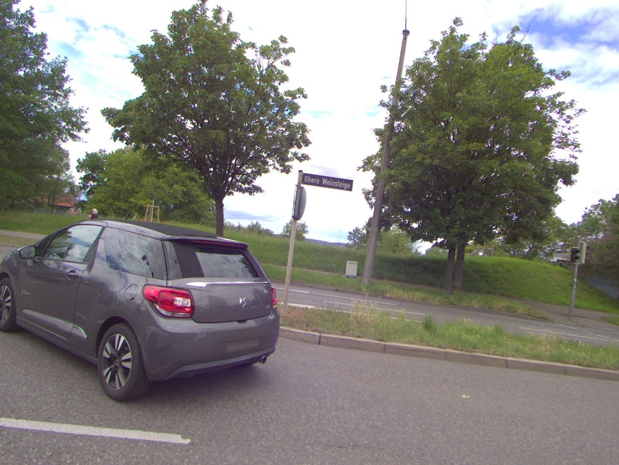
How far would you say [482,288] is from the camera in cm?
2187

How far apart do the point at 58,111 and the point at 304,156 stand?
771 inches

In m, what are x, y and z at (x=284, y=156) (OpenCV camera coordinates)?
(-0.85, -2.49, 13.22)

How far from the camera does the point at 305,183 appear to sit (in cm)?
690

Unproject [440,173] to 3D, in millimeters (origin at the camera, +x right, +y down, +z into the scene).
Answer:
(5291, -2306, 15360)

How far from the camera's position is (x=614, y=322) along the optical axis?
55.6 feet

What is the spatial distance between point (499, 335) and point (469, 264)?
63.9ft

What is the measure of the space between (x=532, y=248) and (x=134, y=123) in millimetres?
64213

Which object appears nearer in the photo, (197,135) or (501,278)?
(197,135)

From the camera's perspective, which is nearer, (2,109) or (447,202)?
(447,202)

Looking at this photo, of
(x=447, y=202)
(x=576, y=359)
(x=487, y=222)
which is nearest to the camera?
(x=576, y=359)

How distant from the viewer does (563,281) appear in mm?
25504

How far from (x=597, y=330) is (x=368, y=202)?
41.3 feet

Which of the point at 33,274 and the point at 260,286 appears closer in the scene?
the point at 260,286

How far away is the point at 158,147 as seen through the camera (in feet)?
55.3

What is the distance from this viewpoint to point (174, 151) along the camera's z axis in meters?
16.0

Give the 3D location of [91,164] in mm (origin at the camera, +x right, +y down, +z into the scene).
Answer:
(-33591, -10070, 60253)

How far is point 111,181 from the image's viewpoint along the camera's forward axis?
50.3 m

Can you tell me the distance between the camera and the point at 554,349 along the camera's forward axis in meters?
7.07

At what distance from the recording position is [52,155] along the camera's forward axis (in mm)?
23175

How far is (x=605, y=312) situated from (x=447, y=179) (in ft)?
47.3

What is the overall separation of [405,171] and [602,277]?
893 inches

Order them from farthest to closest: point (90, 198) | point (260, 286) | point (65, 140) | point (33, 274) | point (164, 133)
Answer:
point (90, 198)
point (65, 140)
point (164, 133)
point (33, 274)
point (260, 286)
